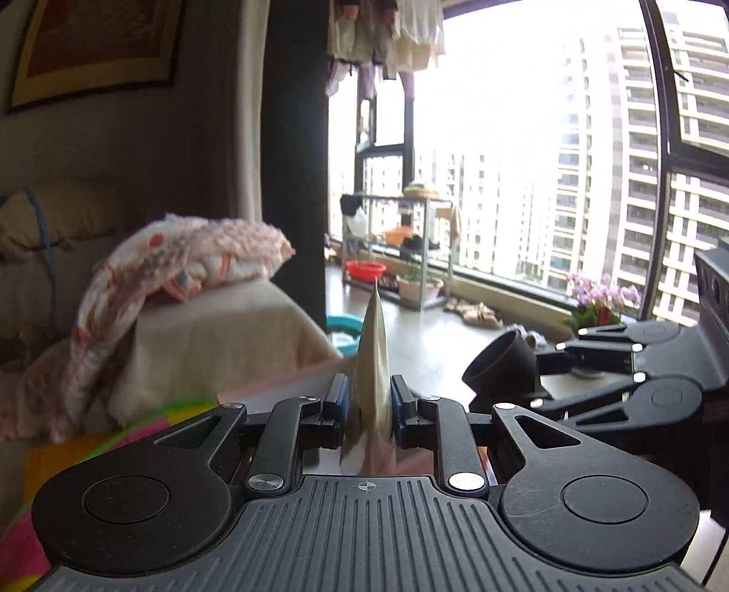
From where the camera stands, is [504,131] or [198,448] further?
[504,131]

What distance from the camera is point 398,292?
2.510 meters

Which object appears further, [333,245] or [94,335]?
[333,245]

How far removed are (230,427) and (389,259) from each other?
2.823 m

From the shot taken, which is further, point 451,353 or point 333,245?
point 333,245

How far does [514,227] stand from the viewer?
7.322ft

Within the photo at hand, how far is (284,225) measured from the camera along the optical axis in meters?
1.014

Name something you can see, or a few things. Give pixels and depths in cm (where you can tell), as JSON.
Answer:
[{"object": "shelf rack", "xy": [401, 242], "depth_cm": 236.0}, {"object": "cream squeeze tube", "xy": [374, 355]}]

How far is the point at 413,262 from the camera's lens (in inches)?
99.37

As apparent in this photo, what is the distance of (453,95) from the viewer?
7.252ft

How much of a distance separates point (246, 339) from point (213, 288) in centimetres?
10.3

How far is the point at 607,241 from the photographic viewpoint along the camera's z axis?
1.705 metres

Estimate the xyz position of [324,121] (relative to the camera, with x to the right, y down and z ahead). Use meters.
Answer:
(-0.133, -0.593, 1.012)

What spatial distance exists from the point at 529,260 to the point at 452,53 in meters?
1.683

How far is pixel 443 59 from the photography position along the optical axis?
6.022 ft

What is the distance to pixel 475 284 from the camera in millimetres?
2241

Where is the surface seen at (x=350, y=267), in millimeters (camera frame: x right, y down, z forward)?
(-121, -277, 2815)

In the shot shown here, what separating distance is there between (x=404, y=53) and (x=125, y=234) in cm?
171.5
